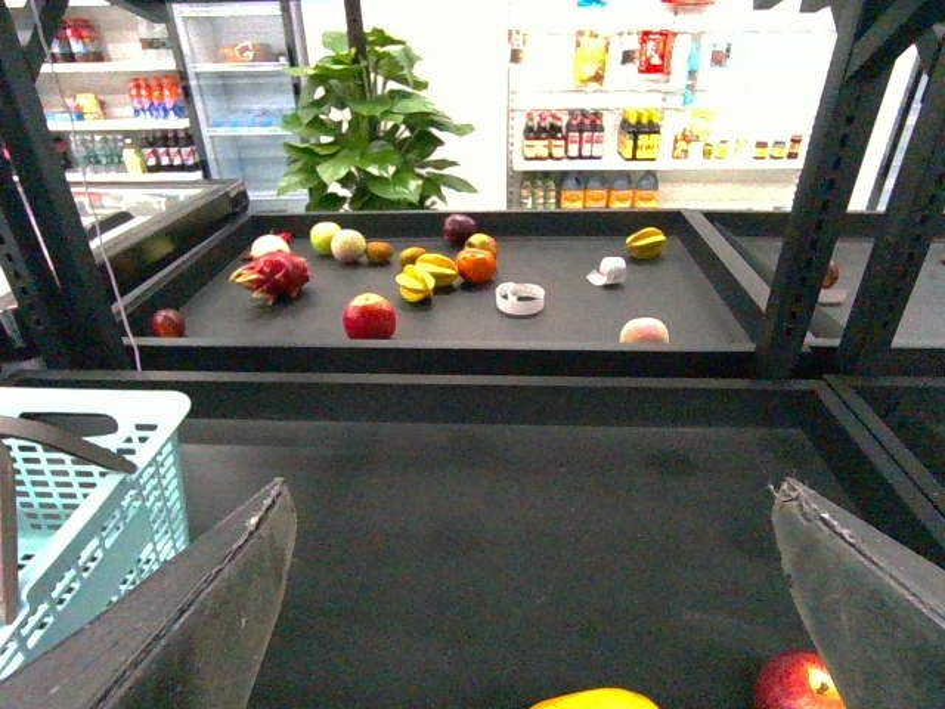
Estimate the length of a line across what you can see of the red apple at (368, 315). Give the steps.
True size ≈ 9.1 cm
Edge pixels: (342, 317), (394, 314)
Size in pixels = sqrt((394 - 342)^2 + (317 - 314)^2) = 52 px
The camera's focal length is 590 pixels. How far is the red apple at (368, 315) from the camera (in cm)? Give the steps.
Depth = focal length * true size / size in pixels = 590 * 9.1 / 52 = 103.2 cm
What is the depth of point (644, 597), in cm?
60.2
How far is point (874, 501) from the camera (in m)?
0.670
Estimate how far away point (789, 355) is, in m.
0.817
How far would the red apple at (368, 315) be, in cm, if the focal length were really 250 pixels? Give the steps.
Depth = focal length * true size / size in pixels = 250 * 9.1 / 52 = 43.8 cm
